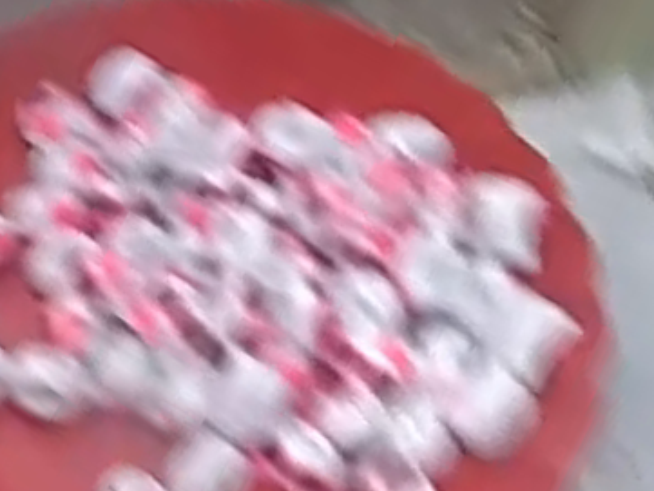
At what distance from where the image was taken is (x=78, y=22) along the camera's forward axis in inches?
18.03

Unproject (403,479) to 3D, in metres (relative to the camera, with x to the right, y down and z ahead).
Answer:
(0.022, 0.071, 0.398)

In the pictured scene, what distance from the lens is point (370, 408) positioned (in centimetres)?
41.0

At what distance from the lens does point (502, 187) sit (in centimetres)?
44.1

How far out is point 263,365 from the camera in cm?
40.4

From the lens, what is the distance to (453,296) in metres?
0.43

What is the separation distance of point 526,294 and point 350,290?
0.186 feet

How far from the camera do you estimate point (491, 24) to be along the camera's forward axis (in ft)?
1.81

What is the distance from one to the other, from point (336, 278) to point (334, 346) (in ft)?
0.10

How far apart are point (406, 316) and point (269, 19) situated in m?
0.12

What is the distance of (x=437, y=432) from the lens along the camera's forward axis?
40.9 centimetres

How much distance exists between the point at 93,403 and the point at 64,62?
0.13 m

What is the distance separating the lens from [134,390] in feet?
1.33

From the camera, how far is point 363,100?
47.4cm

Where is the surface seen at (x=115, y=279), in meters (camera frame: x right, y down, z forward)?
(-0.069, 0.011, 0.407)

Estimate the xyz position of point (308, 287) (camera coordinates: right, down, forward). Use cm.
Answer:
(-0.7, 1.4, 43.5)

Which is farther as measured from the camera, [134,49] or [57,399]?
[134,49]

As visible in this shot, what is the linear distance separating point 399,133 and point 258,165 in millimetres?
52
